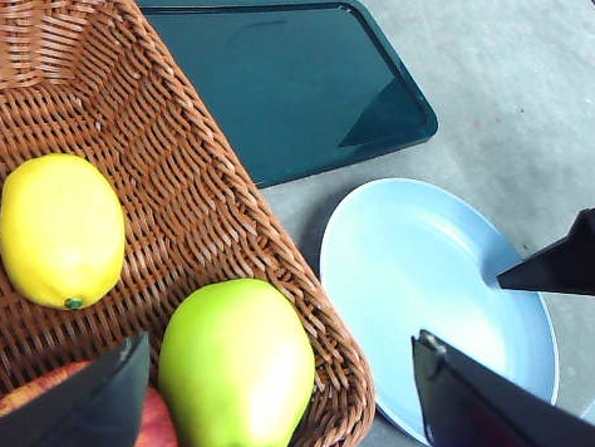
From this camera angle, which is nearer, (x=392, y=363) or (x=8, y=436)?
(x=8, y=436)

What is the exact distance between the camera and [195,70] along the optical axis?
1.348ft

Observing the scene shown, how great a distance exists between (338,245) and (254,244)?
104mm

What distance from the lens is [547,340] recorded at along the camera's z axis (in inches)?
16.82

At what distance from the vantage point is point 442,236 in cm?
45.6

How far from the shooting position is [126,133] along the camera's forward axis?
1.096 feet

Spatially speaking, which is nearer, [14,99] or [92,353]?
[92,353]

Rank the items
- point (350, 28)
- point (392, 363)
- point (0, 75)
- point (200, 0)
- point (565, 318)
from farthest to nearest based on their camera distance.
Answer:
point (350, 28) > point (565, 318) > point (200, 0) > point (392, 363) > point (0, 75)

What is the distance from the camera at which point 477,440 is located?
83mm

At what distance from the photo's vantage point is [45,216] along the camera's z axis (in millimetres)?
247

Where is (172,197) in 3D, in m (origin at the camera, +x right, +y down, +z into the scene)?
(-0.071, -0.015, 0.321)

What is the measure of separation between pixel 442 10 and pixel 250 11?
0.875ft

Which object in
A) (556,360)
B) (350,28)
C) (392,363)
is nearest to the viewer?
(392,363)

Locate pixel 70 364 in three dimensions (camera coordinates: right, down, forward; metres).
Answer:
(-0.096, 0.060, 0.239)

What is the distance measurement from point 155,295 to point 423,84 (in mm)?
362

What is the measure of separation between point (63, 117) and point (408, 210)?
253 millimetres

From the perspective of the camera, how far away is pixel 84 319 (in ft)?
0.930

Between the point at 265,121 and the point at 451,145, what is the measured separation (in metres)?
0.196

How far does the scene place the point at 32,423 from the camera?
0.231 ft

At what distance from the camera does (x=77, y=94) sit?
34.5cm

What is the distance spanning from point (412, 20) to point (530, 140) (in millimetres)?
174

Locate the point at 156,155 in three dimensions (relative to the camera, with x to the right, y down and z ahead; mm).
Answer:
(-81, -39, 326)

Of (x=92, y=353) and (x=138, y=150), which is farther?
(x=138, y=150)
